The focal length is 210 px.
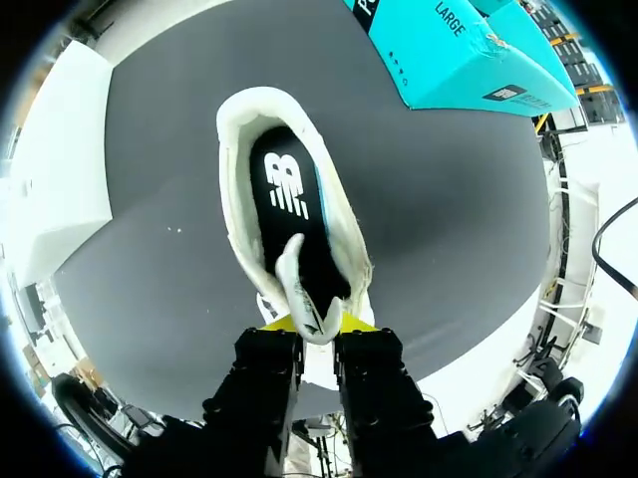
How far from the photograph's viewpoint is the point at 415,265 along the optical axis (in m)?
0.23

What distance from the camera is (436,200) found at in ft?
0.73

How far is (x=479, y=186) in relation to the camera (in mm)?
229

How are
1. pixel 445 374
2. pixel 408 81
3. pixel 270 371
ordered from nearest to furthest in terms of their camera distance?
1. pixel 270 371
2. pixel 408 81
3. pixel 445 374

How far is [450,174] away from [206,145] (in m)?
0.29

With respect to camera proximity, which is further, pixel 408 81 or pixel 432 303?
pixel 432 303

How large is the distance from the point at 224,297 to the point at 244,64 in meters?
0.28

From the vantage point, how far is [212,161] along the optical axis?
0.634 ft

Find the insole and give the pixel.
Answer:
(290, 194)

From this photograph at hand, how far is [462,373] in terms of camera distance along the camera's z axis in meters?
0.29

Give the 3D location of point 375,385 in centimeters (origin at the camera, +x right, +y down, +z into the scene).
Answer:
(1.9, 5.2, 5.7)

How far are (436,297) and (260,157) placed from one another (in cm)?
26.4

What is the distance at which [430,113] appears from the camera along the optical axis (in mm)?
208

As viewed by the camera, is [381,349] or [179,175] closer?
[381,349]

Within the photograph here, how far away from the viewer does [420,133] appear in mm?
211

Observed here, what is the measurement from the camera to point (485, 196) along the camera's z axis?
23.2cm

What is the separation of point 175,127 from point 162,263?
163 millimetres

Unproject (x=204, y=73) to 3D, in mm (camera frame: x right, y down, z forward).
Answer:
(-144, -201, 173)
